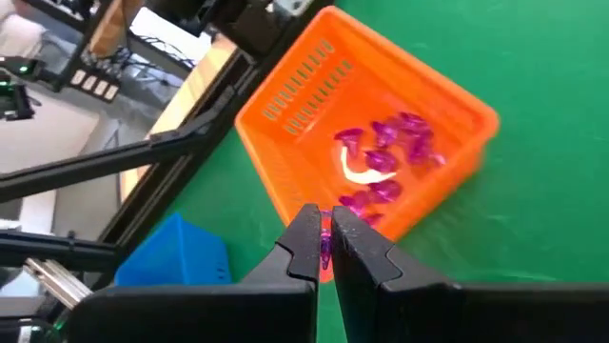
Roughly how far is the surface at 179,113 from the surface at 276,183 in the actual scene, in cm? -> 32.2
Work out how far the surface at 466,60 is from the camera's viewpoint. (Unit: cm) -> 20.2
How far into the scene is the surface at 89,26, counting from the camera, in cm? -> 116.0
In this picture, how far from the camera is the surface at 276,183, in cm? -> 20.2
